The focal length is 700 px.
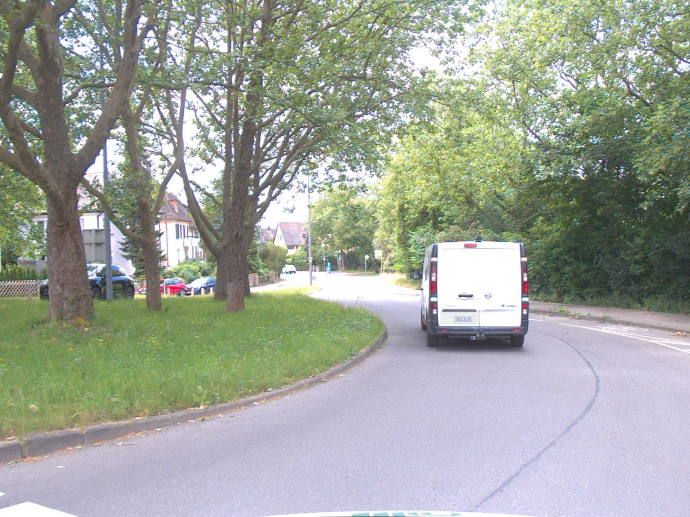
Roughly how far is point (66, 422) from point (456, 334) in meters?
7.90

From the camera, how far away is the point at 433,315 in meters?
12.3

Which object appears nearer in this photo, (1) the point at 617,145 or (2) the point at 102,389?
(2) the point at 102,389

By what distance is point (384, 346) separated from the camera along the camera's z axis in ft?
43.2

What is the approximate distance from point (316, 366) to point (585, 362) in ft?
14.4

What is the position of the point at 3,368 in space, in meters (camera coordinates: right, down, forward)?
(-3.74, 1.15, 7.77)

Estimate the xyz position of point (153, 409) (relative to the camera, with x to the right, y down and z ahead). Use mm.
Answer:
(-1806, 1358, 6645)

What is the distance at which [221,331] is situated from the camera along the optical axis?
13.1m

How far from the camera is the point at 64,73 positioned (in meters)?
14.2

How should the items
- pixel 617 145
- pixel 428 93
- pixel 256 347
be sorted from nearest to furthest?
pixel 256 347
pixel 428 93
pixel 617 145

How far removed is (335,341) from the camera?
11.3 meters

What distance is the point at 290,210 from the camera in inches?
1301

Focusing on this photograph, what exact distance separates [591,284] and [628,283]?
1392 millimetres

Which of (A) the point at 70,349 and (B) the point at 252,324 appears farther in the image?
(B) the point at 252,324

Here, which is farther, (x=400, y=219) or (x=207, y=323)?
(x=400, y=219)

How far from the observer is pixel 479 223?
131 ft

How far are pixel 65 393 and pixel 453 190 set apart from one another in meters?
31.7

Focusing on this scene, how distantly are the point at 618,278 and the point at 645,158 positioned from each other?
5.78 m

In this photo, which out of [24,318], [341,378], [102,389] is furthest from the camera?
[24,318]

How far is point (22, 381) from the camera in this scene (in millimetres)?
6810

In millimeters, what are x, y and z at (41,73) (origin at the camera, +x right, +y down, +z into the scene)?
(-5275, -3083, 12304)

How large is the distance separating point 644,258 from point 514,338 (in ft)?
38.0

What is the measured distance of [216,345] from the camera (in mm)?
11148
